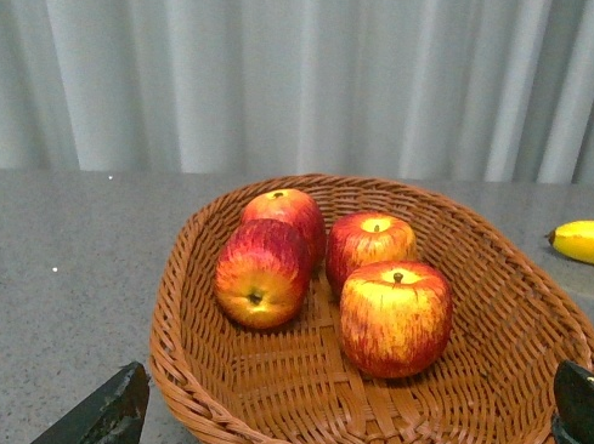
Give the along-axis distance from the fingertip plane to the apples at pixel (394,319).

13.5 cm

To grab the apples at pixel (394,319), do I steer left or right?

right

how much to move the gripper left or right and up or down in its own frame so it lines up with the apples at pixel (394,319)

right 4.2 cm; down 8.5 cm

